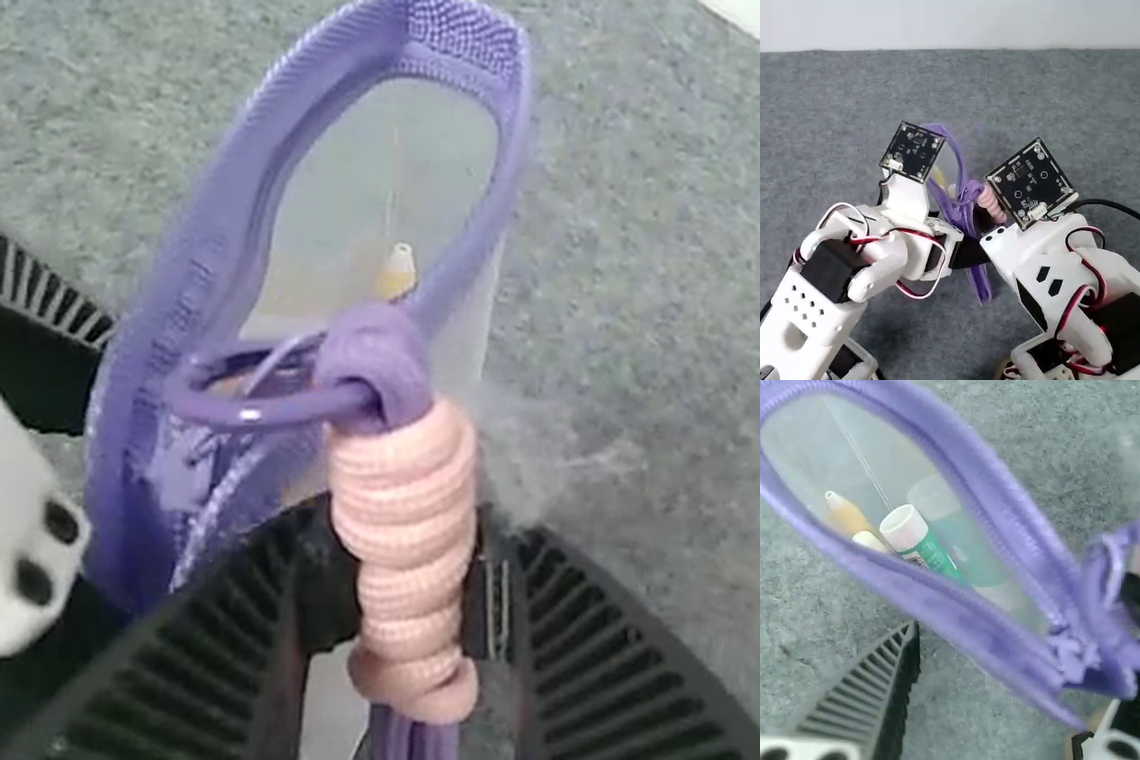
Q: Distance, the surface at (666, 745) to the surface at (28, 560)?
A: ~6.7 cm.
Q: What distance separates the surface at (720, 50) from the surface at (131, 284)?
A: ~30.8 cm.
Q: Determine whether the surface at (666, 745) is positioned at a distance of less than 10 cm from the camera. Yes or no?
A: Yes.
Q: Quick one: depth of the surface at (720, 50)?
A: ~48.7 cm.
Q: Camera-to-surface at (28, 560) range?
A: ~11.1 cm.
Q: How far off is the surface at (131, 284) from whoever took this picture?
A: ~38.4 cm.
